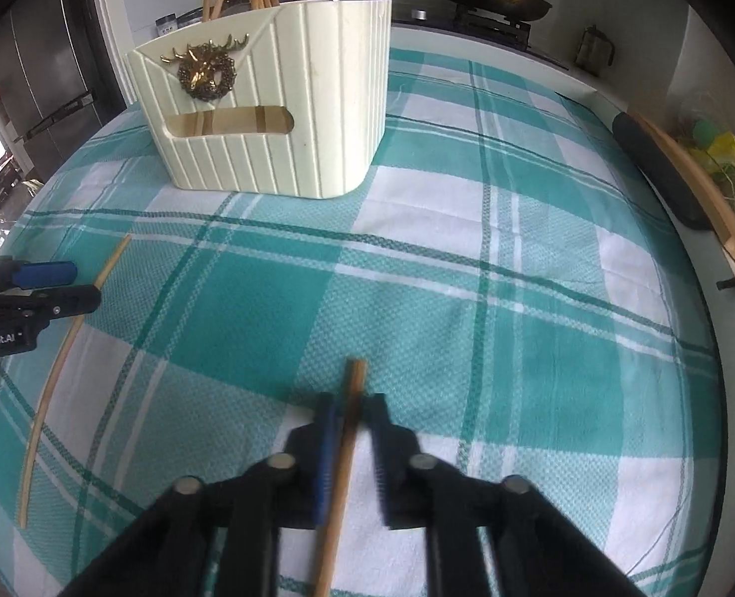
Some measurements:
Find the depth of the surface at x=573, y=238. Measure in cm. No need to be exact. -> Around 19 centimeters
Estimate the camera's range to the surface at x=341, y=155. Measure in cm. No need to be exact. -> Around 17 centimeters
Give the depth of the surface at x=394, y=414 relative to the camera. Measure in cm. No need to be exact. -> Around 12 centimeters
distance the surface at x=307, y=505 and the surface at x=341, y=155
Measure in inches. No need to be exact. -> Around 7 inches
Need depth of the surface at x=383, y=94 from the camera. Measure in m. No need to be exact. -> Around 0.19 meters
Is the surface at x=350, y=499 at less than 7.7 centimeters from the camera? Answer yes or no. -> No
